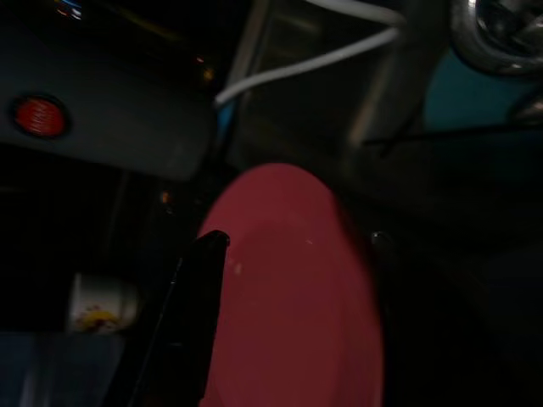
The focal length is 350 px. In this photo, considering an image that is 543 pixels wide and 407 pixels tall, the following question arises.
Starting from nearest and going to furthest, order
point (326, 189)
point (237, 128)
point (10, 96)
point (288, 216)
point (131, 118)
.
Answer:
point (326, 189) < point (288, 216) < point (10, 96) < point (131, 118) < point (237, 128)

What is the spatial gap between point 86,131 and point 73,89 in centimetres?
3.8

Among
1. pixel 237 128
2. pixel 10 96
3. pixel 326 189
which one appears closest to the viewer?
pixel 326 189

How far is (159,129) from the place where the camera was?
357mm

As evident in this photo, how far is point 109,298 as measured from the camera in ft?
1.53

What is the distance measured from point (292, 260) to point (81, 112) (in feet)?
0.82

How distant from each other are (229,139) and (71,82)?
0.17 m

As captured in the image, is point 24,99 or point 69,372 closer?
point 24,99

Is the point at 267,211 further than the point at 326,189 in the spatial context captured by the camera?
Yes

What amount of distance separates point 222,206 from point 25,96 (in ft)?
0.66

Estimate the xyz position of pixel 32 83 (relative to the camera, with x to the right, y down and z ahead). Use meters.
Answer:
(-0.205, -0.099, 0.290)

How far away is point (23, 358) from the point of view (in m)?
0.41

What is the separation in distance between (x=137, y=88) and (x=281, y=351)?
292 mm

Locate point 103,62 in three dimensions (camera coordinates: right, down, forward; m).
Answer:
(-0.169, -0.135, 0.335)

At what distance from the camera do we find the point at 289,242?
19.8 cm

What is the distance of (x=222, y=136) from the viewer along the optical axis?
41.1 centimetres

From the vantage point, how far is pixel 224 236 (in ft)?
0.37

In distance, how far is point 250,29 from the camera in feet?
1.33

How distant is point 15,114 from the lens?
288 millimetres

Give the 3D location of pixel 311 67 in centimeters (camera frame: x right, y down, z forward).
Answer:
(4.1, -15.5, 40.2)

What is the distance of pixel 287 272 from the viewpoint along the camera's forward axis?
0.643ft

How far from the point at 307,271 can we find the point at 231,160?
241 mm

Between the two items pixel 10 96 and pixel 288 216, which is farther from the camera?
pixel 10 96
